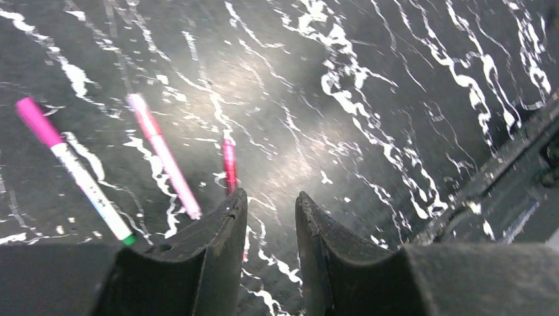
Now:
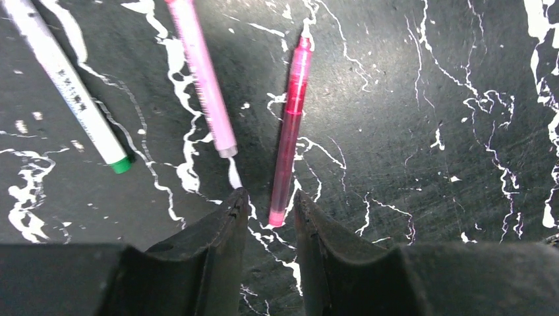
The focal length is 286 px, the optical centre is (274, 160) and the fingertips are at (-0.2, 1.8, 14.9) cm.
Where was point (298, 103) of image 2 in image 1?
[233, 175]
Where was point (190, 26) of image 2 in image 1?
[162, 147]
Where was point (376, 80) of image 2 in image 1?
[274, 152]
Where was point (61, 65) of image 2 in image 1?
[90, 184]
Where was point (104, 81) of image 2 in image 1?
[115, 188]
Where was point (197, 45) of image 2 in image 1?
[168, 156]
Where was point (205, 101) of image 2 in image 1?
[177, 185]
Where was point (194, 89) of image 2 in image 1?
[169, 181]
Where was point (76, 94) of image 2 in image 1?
[99, 198]
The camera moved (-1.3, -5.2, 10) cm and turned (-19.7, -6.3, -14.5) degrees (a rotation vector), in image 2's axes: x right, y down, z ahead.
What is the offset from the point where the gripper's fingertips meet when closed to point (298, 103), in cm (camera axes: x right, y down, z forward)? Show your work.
Match in image 1: (233, 175)
Lens distortion: small
Corrected for the turn = (233, 175) rotated by (19.7, 6.3, 14.5) degrees = (274, 68)
Shift in y = 68 - 103 = -35 px
Pixels from centre = 68 - 160 = -92 px
Depth = (focal length × move down - pixels from centre × move ahead) / shift = (286 × (-5.2) - (-92) × 10) / (-35) = (-1487.2 - (-920)) / (-35) = -567.2 / (-35) = 16.2 cm
Right of the camera = (x - centre x) × depth / focal length = (298 - 274) × 16.2 / 286 = 1.4 cm
Down from the camera = (y - centre y) × depth / focal length = (103 - 160) × 16.2 / 286 = -3.2 cm
From the fingertips = (right, down, depth) - fingertips = (1.4, -3.2, 16.2) - (-0.2, 1.8, 14.9) = (1.6, -5.0, 1.3) cm
Would closing now pinch that exact spot? no
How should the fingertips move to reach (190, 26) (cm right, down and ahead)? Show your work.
Match in image 1: (162, 147)
Lens distortion: small, but there's too little parallax to triangulate reliably
Depth ≈ 13.4 cm
Right of the camera = (x - centre x) × depth / focal length = (190 - 274) × 13.4 / 286 = -3.9 cm
Down from the camera = (y - centre y) × depth / focal length = (26 - 160) × 13.4 / 286 = -6.3 cm
From the fingertips = (right, down, depth) - fingertips = (-3.9, -6.3, 13.4) - (-0.2, 1.8, 14.9) = (-3.7, -8.1, -1.5) cm
Would closing now pinch that exact spot? no
